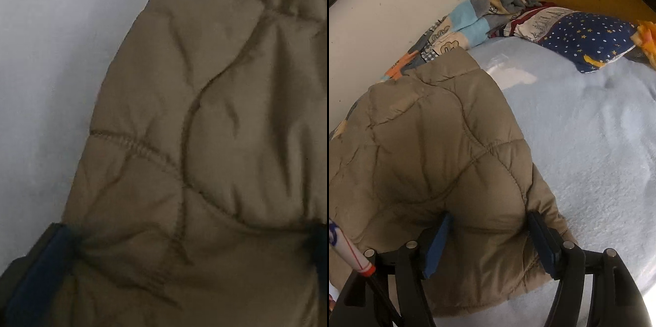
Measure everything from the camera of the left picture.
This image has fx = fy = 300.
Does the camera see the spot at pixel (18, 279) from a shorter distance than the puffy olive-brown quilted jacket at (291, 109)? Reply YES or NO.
YES.
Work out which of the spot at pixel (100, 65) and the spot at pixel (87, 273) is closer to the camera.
The spot at pixel (87, 273).
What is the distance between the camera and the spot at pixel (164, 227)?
Around 113mm.
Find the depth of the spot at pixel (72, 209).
Around 122mm.
